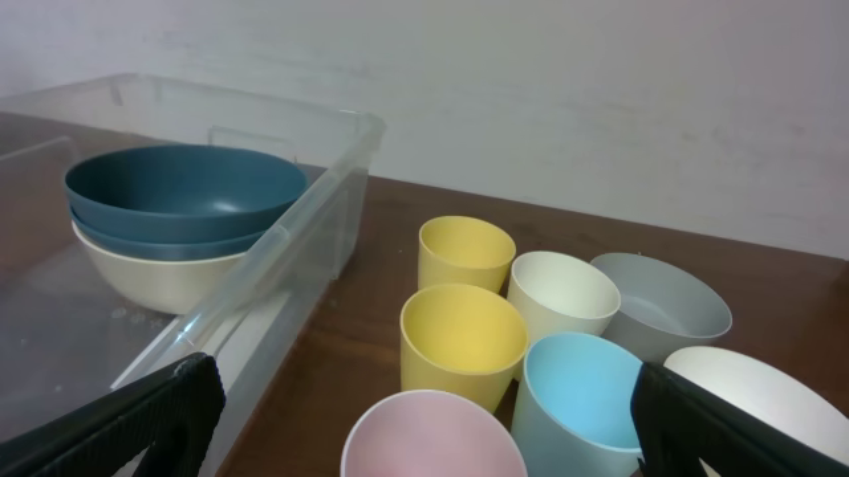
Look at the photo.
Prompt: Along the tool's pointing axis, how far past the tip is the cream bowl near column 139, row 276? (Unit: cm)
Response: The cream bowl near column 139, row 276 is 17.1 centimetres ahead.

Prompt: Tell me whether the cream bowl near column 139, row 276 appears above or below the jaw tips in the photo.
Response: In the photo, the cream bowl near column 139, row 276 is above the jaw tips.

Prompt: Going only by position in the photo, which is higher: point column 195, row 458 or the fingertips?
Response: In the photo, the fingertips appear higher than point column 195, row 458.

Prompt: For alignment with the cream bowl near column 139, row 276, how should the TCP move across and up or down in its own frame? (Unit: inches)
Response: Move 7.3 inches to the left and 2.7 inches down.

